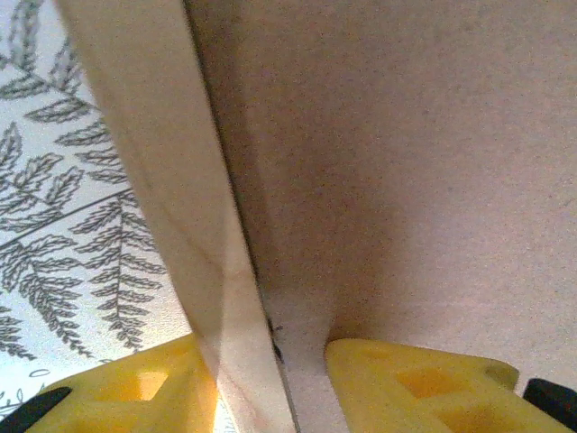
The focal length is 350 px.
<question>Find the depth of the spot at pixel column 526, row 228.</question>
<answer>That's 0.091 metres.</answer>
<question>what depth is the spot at pixel column 519, row 39 at</question>
<answer>Roughly 0.068 metres from the viewpoint.</answer>
<question>How far is it from the spot at pixel column 519, row 39 over to the spot at pixel column 114, row 232?</question>
<answer>It comes to 0.091 metres.</answer>
<question>The spot at pixel column 509, row 208 — depth?</question>
<answer>I'd estimate 0.087 metres.</answer>
<question>Give an estimate of the distance between the spot at pixel column 271, row 345 and the spot at pixel column 526, row 228.</question>
<answer>~0.072 metres</answer>
<question>Estimate how far from the lens the spot at pixel column 114, row 232 is.</question>
<answer>Roughly 0.075 metres.</answer>
<question>Can you tell how far the spot at pixel column 271, row 345 is from the camera?</question>
<answer>Approximately 0.081 metres.</answer>
